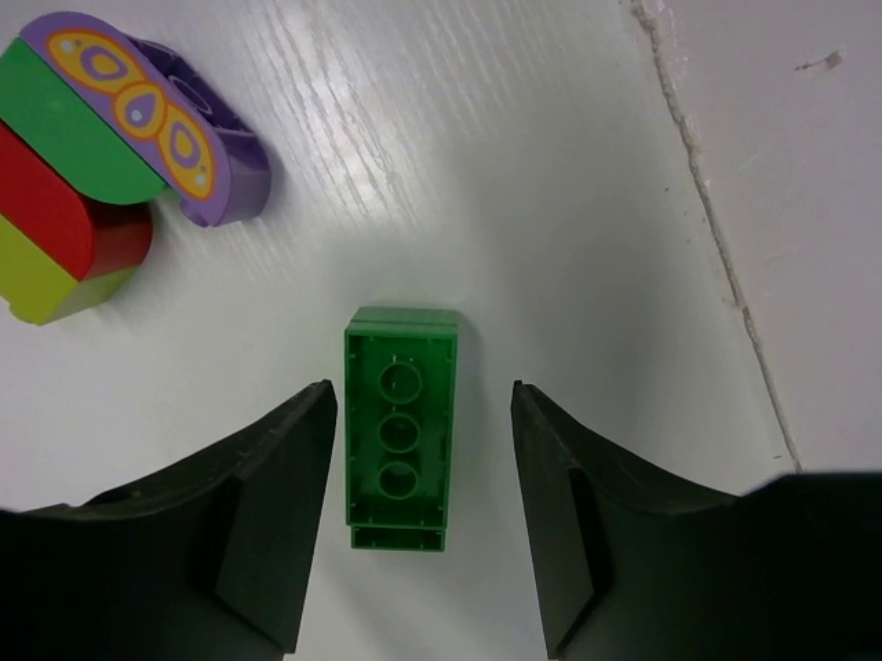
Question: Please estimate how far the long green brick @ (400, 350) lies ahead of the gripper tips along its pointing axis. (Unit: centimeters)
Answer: ~1.3 centimeters

